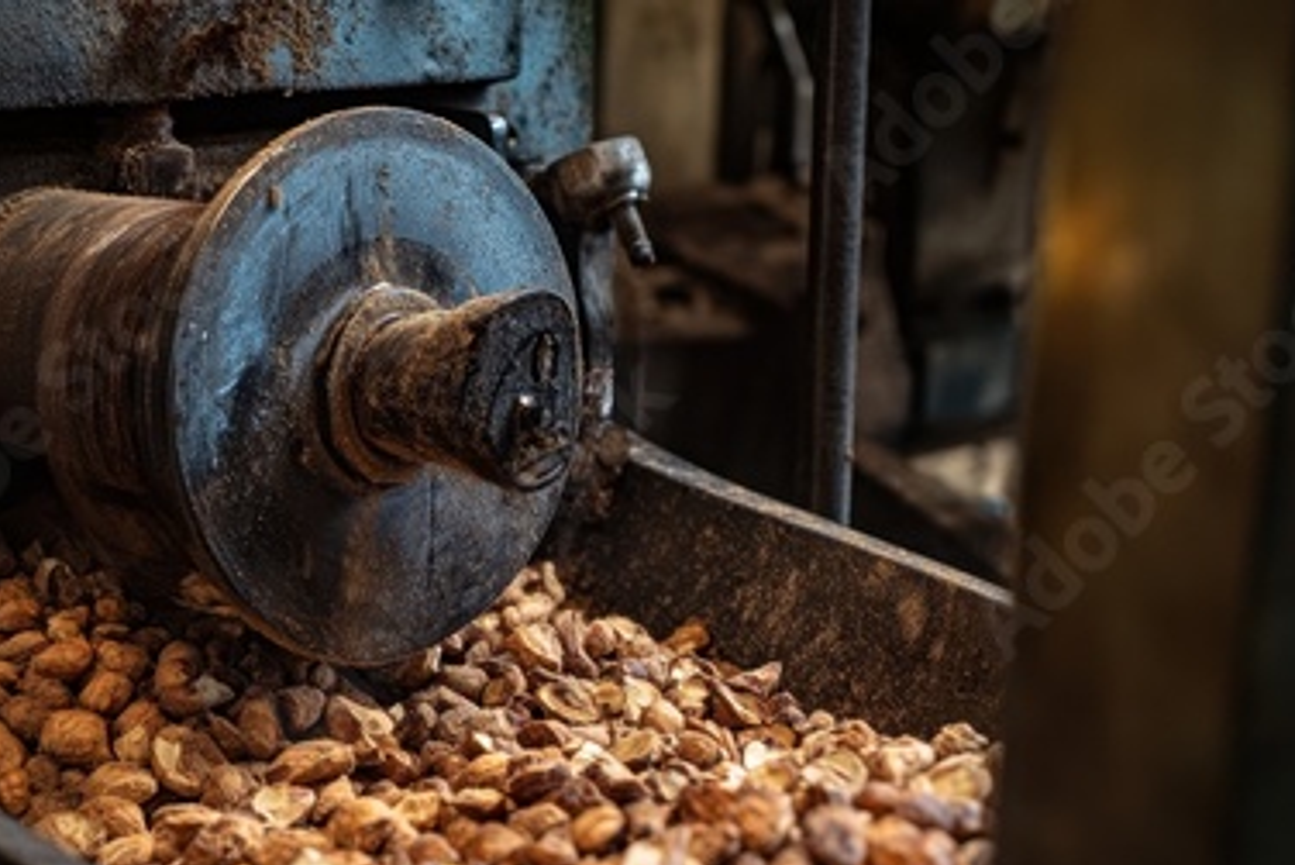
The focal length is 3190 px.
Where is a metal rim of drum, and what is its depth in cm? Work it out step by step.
Location: (270, 384)
Edges: (332, 653), (366, 108)
Apparent size = √((366 - 332)² + (653 - 108)²) = 546 px
Actual size ≈ 20.7 cm
Depth = focal length × actual size / apparent size = 3190 × 20.7 / 546 = 120.9 cm
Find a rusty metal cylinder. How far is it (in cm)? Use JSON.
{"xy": [291, 373], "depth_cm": 119.5}
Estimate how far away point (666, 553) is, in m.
1.40
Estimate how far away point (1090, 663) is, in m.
0.89
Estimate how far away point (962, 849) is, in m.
1.04
